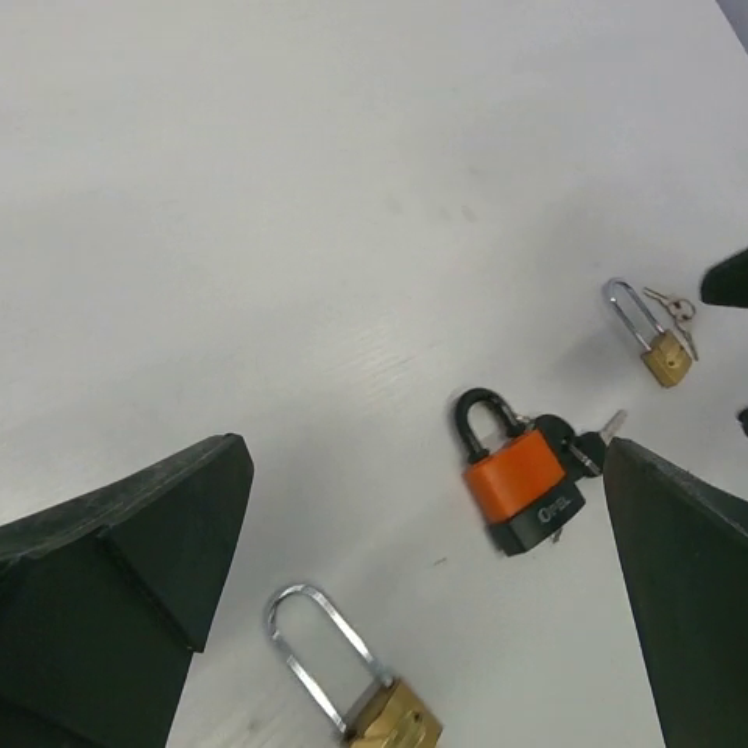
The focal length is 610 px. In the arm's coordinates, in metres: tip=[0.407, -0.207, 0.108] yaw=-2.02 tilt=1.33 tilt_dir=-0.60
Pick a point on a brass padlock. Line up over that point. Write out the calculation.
Brass padlock: pixel (390, 717)
Where the gripper would land: (291, 509)
Error right in the picture ≈ 0.039 m
Error up in the picture ≈ -0.070 m
Picture right, in the arm's axes = (cos(yaw), sin(yaw)) = (cos(-2.02), sin(-2.02)) = (-0.434, -0.901)
Picture up, in the arm's axes = (-sin(yaw), cos(yaw)) = (0.901, -0.434)
Move = error right × picture right + error up × picture up = 0.039 × (-0.434, -0.901) + (-0.070) × (0.901, -0.434) = (-0.080, -0.005) m
Goal = tip + move = (0.407, -0.207) + (-0.080, -0.005) = (0.327, -0.212) m
Distance to move = √((-0.080)² + (-0.005)²) = 0.080 m
Lined up already (within 0.02 m)? 0.080 ≥ 0.02, so no
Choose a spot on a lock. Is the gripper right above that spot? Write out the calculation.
Lock: pixel (524, 491)
Where the gripper would land: (291, 509)
Error right in the picture ≈ 0.095 m
Error up in the picture ≈ 0.016 m
Picture right, in the arm's axes = (cos(yaw), sin(yaw)) = (cos(-2.02), sin(-2.02)) = (-0.434, -0.901)
Picture up, in the arm's axes = (-sin(yaw), cos(yaw)) = (0.901, -0.434)
Move = error right × picture right + error up × picture up = 0.095 × (-0.434, -0.901) + 0.016 × (0.901, -0.434) = (-0.027, -0.093) m
Goal = tip + move = (0.407, -0.207) + (-0.027, -0.093) = (0.380, -0.300) m
Distance to move = √((-0.027)² + (-0.093)²) = 0.097 m
Lined up (within 0.02 m)? 0.097 ≥ 0.02, so no
